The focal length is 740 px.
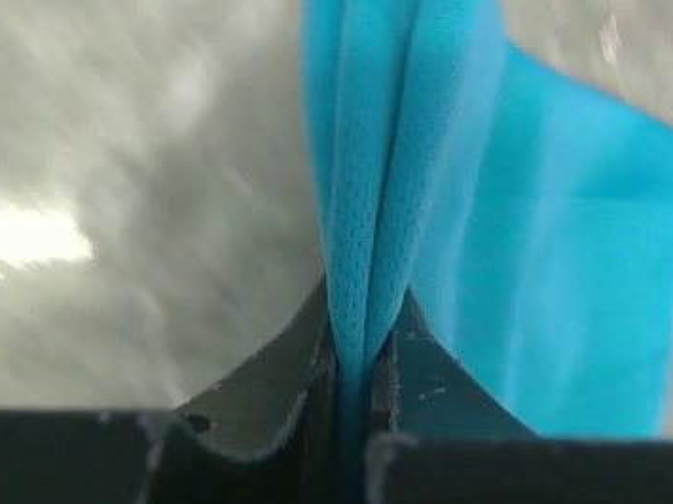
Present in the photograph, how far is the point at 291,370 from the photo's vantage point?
95 millimetres

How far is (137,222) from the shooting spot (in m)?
0.23

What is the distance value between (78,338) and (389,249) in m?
0.15

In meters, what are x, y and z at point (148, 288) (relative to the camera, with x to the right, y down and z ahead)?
(-0.057, 0.011, 0.235)

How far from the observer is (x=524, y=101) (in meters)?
0.26

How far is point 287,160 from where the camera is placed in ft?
0.80

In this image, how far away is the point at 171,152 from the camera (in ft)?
0.77

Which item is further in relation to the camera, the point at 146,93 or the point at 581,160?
the point at 581,160

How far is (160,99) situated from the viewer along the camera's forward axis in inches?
9.20

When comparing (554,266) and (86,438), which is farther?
(554,266)

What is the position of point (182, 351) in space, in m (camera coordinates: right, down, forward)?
(-0.047, 0.031, 0.238)

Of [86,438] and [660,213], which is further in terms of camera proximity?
[660,213]

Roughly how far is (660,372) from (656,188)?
0.234 feet

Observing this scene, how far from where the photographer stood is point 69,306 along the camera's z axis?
230 millimetres

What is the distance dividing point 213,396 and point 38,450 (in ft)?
0.18

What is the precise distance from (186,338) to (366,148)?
146mm

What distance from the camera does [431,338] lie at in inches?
4.23

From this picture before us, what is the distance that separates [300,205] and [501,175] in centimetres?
7.1

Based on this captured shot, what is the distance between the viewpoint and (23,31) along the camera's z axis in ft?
0.73

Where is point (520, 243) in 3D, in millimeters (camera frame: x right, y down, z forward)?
(65, -3, 260)

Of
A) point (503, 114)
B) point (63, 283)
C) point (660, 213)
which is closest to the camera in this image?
point (63, 283)

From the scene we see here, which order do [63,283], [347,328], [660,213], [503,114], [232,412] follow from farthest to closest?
[660,213] > [503,114] > [63,283] > [347,328] > [232,412]

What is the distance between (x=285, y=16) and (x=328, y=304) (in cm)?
15.6
